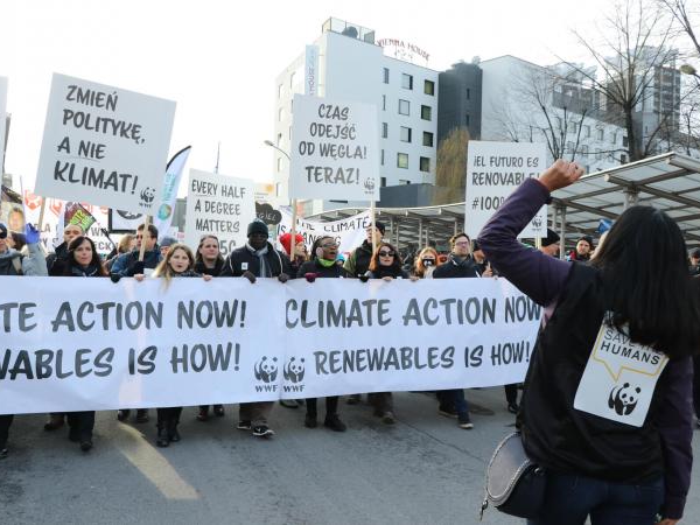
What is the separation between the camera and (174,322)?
5539 mm

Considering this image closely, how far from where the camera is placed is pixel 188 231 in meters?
10.6

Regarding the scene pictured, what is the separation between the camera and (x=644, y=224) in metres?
1.88

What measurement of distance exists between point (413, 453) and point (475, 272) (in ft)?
8.07

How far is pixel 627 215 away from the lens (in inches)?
75.9

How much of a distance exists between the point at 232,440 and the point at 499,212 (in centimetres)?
426

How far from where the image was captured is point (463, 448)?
5551 millimetres

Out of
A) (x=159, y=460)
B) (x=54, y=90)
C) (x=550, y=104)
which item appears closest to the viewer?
(x=159, y=460)

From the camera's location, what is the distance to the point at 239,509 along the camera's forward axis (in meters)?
4.04

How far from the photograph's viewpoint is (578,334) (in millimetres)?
1895

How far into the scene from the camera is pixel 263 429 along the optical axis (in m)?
5.68

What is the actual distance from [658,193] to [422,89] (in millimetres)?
46320

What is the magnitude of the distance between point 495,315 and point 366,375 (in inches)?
60.5

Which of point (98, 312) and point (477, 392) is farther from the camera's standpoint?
point (477, 392)

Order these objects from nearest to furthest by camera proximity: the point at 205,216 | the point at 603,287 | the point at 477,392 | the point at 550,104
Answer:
the point at 603,287, the point at 477,392, the point at 205,216, the point at 550,104

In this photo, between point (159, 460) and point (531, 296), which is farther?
point (159, 460)

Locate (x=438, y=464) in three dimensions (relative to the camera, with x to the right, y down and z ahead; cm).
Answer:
(71, 163, 508)

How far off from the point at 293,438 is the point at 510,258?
4.21 metres

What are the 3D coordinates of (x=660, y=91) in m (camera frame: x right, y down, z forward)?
(19.68, -10.83, 40.43)

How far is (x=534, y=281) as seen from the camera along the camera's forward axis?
1.94m

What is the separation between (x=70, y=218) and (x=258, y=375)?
9.36 m

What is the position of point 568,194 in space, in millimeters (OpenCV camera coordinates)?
(5301, -1656, 15425)

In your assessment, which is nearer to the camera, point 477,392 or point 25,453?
point 25,453
